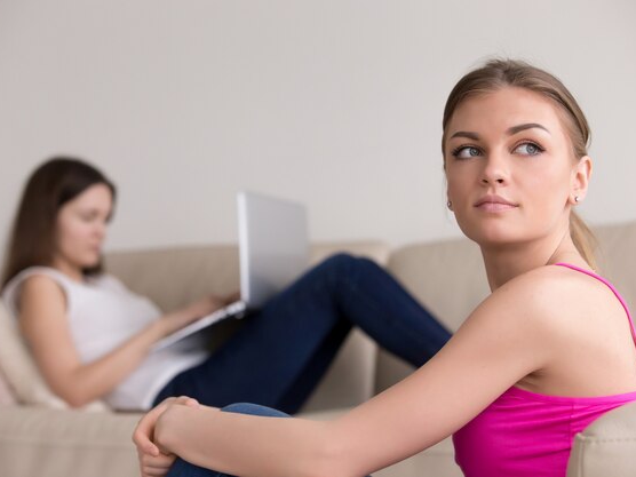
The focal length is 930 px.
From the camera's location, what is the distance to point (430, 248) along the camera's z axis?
105 inches

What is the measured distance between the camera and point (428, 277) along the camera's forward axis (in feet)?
8.47

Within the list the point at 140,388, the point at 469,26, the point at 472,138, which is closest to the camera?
the point at 472,138

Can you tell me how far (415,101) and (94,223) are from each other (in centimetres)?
109

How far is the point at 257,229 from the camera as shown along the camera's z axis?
7.67 ft

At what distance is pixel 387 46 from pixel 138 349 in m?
1.31

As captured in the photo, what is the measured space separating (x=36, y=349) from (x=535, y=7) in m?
1.73

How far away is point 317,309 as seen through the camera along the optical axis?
2242 millimetres

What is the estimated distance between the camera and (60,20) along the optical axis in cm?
368

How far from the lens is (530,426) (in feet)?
3.28

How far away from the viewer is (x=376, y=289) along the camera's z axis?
2.17 meters

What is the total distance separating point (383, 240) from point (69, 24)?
160 cm

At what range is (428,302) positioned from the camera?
8.37 ft

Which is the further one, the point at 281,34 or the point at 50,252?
the point at 281,34

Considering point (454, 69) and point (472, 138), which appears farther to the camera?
point (454, 69)

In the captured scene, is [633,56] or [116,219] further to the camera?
[116,219]

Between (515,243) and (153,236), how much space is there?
253 centimetres

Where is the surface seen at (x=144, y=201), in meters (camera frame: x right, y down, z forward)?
(-0.64, -0.14, 3.48)

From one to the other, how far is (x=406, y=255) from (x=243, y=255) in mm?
607

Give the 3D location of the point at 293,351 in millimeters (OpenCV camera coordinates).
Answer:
(-59, 274, 2258)

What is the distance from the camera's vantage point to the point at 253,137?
10.7 feet

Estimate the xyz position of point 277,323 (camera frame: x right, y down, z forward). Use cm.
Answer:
(-10, 21, 227)

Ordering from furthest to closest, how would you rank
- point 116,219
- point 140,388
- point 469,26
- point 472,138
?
1. point 116,219
2. point 469,26
3. point 140,388
4. point 472,138
